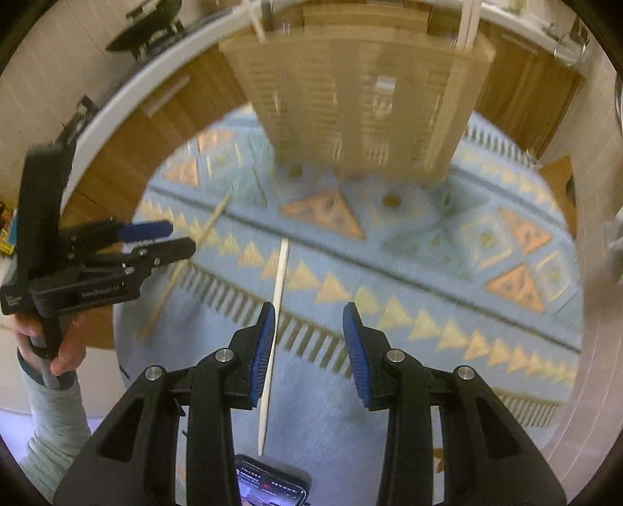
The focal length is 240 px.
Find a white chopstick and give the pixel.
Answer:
(275, 331)

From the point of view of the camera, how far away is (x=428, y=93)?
4.76 inches

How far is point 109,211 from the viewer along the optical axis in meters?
0.423

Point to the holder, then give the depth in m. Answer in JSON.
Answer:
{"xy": [358, 109], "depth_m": 0.156}

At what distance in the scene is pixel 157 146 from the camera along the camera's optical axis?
471 millimetres

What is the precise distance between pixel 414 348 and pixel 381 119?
186 millimetres

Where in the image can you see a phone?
(269,487)

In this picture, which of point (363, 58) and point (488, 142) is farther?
point (488, 142)

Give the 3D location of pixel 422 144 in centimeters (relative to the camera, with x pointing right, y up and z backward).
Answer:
(9.4, 9.2, -17.2)

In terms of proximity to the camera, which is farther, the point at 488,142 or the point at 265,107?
the point at 488,142

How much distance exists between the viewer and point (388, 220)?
0.212 meters

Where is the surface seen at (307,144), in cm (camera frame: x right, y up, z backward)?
(-0.4, 10.7, -21.7)

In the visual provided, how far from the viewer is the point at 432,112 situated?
13.5 cm

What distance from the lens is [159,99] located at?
39.7 centimetres

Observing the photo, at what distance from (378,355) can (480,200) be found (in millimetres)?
216

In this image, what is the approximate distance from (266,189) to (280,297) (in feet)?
0.382

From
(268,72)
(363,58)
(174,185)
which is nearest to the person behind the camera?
(363,58)

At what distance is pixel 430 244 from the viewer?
0.198 meters

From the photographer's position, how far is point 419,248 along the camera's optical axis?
0.199m

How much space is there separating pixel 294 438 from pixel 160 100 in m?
0.677
